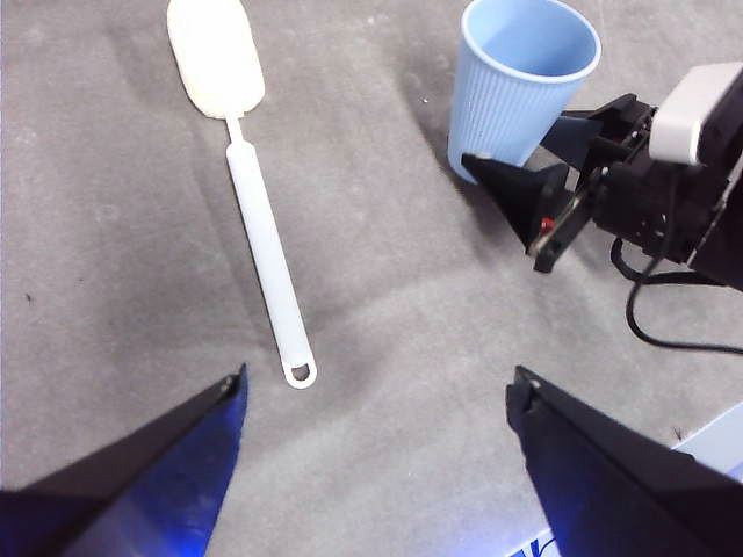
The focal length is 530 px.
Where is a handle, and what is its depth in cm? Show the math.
Location: (285, 316)
Opposite edges: (238, 139), (305, 388)
Size in pixels = sqrt((305 - 238)^2 + (388 - 139)^2) = 258 px
Real size: about 16.8 cm
Distance = focal length * real size / size in pixels = 530 * 16.8 / 258 = 34.5 cm
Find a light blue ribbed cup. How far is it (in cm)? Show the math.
Location: (527, 51)
Opposite edges: (455, 84), (571, 97)
Size in pixels = sqrt((571 - 455)^2 + (97 - 84)^2) = 117 px
Real size: about 7.2 cm
Distance = focal length * real size / size in pixels = 530 * 7.2 / 117 = 32.6 cm
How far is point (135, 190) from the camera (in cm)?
34.4
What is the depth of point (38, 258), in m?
0.31
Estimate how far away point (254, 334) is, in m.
0.33
